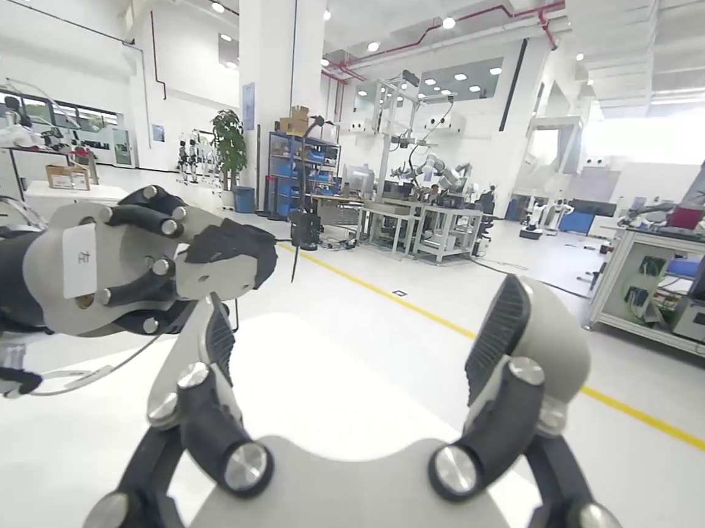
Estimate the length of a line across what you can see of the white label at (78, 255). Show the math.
Actual size ~ 3.8 cm
Edge pixels: (78, 225), (80, 296)
Apparent size = sqrt((80 - 78)**2 + (296 - 225)**2) = 71 px
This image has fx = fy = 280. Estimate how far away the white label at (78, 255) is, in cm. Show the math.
Depth = focal length * actual size / apparent size = 280 * 3.8 / 71 = 15.0 cm
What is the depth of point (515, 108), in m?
5.69
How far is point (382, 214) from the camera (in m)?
4.11
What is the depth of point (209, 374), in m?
0.08
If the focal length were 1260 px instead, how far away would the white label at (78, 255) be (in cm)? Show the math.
Depth = focal length * actual size / apparent size = 1260 * 3.8 / 71 = 67.4 cm
